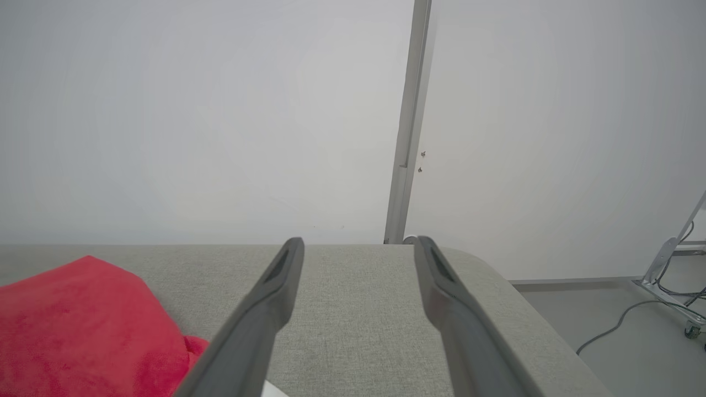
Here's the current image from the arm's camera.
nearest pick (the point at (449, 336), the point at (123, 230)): the point at (449, 336)
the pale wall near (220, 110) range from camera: 0.49 m
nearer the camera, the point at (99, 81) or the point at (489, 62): the point at (99, 81)
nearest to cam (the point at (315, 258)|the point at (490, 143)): the point at (315, 258)
